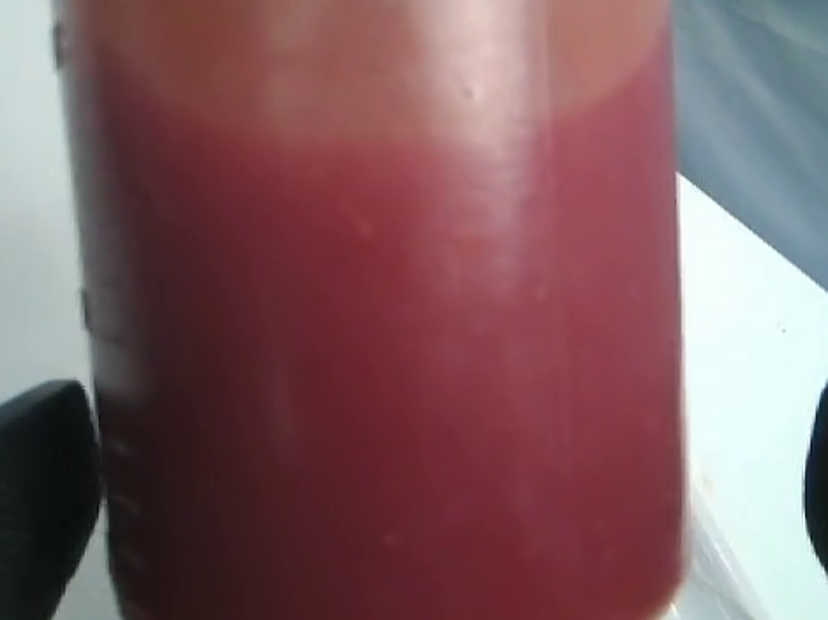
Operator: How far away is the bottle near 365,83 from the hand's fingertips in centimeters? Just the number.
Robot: 6.8
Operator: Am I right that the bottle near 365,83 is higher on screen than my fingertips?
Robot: yes
